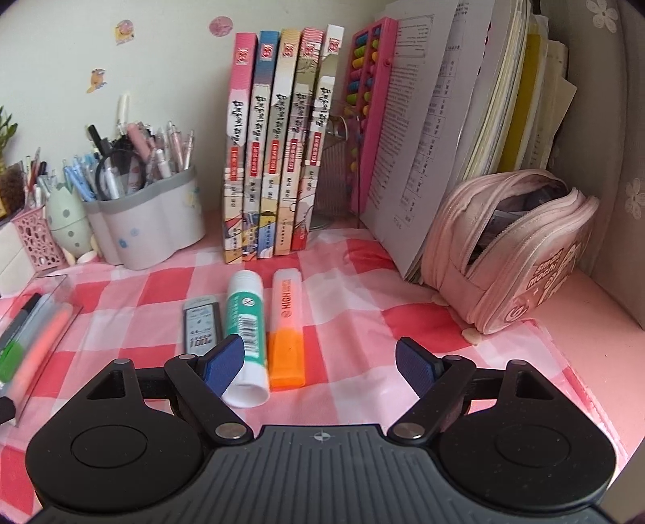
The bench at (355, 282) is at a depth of 25.7 centimeters.
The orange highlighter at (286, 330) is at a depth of 20.7 centimeters.
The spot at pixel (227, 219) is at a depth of 27.5 centimeters.
